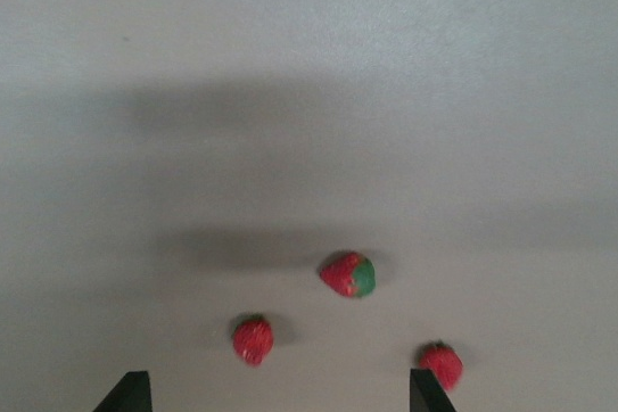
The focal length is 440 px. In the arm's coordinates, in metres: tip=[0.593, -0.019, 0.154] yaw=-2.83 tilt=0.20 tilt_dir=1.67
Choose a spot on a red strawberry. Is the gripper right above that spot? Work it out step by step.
Red strawberry: at (439, 359)
Where the gripper would land: (301, 234)
Error right in the picture ≈ 0.101 m
Error up in the picture ≈ -0.092 m
Picture right, in the arm's axes = (cos(yaw), sin(yaw)) = (cos(-2.83), sin(-2.83)) = (-0.952, -0.307)
Picture up, in the arm's axes = (-sin(yaw), cos(yaw)) = (0.307, -0.952)
Move = error right · picture right + error up · picture up = 0.101 · (-0.952, -0.307) + (-0.092) · (0.307, -0.952) = (-0.124, 0.057) m
Target = tip + move = (0.593, -0.019) + (-0.124, 0.057) = (0.469, 0.038) m
Length of the move = √((-0.124)² + 0.057²) = 0.136 m
Lined up (within 0.02 m)? 0.136 ≥ 0.02, so no
